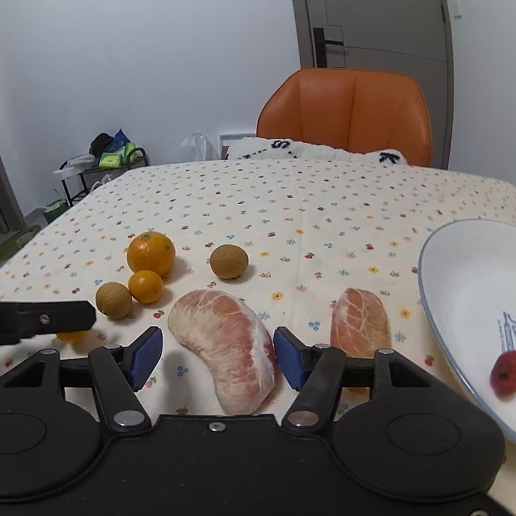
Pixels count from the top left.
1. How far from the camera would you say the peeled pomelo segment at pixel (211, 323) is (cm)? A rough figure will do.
16 cm.
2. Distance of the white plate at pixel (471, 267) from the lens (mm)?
161 mm.
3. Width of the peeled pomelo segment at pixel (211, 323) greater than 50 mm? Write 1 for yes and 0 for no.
0
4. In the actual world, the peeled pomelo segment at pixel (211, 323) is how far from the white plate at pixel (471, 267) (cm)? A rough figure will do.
20 cm.
